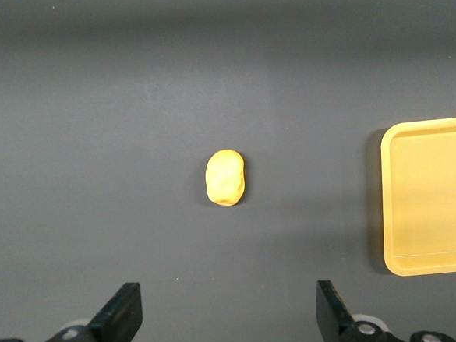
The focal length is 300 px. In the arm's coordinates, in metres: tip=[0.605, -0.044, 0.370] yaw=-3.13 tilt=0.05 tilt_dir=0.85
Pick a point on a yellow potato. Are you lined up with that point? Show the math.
Yellow potato: at (224, 176)
Spot straight below the gripper: (249, 196)
Error right in the image ~ -0.038 m
Error up in the image ~ 0.040 m
Image right, in the arm's axes = (cos(yaw), sin(yaw)) = (cos(-3.13), sin(-3.13)) = (-1.000, -0.012)
Image up, in the arm's axes = (-sin(yaw), cos(yaw)) = (0.012, -1.000)
Move = error right * image right + error up * image up = -0.038 * (-1.000, -0.012) + 0.040 * (0.012, -1.000) = (0.038, -0.040) m
Target = tip + move = (0.605, -0.044) + (0.038, -0.040) = (0.643, -0.084) m
Distance to move = sqrt(0.038**2 + (-0.040)**2) = 0.055 m
Lined up (within 0.02 m)? 0.055 >= 0.02, so no
